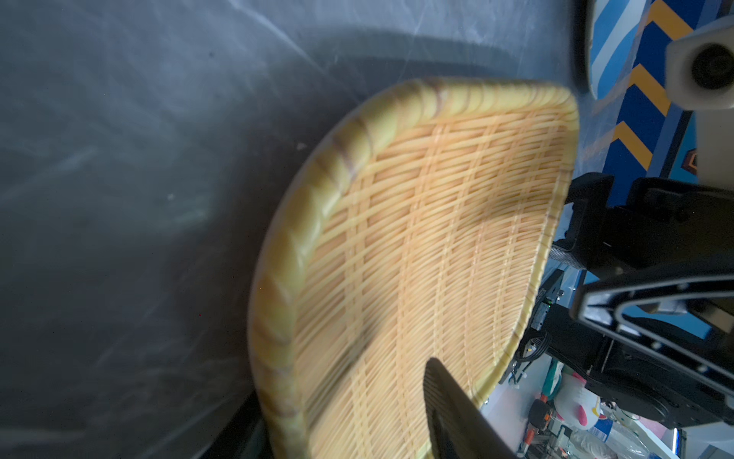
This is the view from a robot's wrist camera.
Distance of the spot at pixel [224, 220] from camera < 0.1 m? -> Yes
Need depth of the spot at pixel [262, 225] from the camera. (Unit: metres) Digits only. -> 0.078
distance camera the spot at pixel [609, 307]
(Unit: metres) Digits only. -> 0.102
